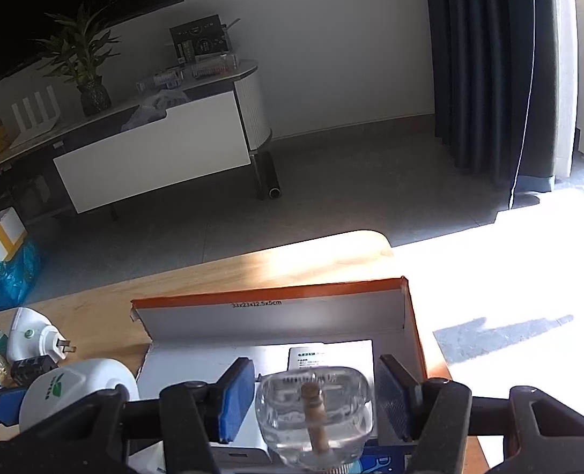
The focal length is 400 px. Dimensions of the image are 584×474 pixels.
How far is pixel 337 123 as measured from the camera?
60.42 inches

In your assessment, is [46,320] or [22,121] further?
[22,121]

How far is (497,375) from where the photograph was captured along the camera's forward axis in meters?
0.63

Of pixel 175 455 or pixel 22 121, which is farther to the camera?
pixel 22 121

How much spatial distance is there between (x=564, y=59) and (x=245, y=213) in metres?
1.07

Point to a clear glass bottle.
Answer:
[315,413]

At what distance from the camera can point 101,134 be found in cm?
112.5

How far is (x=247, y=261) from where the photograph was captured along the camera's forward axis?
40.8 centimetres

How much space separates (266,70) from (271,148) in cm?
32.0

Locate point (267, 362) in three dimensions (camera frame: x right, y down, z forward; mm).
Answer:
(-18, 93, 287)

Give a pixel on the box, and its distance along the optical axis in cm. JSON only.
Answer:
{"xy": [267, 317], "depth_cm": 29.9}

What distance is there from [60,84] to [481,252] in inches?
60.43

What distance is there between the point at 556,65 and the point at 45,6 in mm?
1647

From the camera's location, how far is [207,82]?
3.622ft

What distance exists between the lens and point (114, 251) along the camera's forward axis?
4.111 feet

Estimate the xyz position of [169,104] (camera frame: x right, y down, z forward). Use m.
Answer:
(-0.352, -0.381, 1.069)

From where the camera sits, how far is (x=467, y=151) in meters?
1.18

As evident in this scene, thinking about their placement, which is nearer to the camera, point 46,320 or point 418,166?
point 46,320

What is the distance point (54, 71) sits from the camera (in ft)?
3.65
